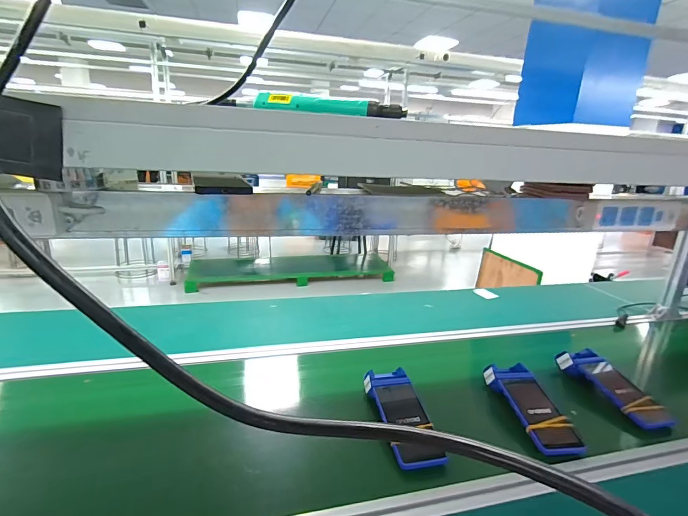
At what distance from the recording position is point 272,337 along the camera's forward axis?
1109 millimetres

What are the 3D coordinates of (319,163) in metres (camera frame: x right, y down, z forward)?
(-0.030, -0.119, 0.464)

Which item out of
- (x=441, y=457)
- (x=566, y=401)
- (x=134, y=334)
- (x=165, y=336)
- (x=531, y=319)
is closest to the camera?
(x=134, y=334)

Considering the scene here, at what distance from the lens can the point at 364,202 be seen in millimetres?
567

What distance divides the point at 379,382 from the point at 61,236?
1.841 feet

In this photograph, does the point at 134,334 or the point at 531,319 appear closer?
the point at 134,334

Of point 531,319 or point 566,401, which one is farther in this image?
point 531,319

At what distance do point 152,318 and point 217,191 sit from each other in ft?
2.11

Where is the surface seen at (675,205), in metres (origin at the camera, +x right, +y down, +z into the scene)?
(0.598, -0.095, 0.667)

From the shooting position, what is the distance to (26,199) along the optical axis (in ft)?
1.44

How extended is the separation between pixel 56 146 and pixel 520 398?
32.01 inches

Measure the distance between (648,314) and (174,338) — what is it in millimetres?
1453

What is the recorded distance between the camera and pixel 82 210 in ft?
1.59

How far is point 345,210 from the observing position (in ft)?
1.86

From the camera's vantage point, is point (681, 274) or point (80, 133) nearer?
point (80, 133)

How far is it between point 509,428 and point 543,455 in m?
0.09

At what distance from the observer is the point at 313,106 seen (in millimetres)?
478

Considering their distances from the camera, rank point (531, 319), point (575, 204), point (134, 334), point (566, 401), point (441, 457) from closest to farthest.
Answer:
point (134, 334)
point (441, 457)
point (575, 204)
point (566, 401)
point (531, 319)

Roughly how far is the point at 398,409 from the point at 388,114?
0.50 metres

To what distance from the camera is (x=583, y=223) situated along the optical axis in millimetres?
656

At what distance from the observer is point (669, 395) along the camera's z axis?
1.11 meters

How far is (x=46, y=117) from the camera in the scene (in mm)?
308

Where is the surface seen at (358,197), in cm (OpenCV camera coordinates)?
(2.2, -9.2, 56.2)
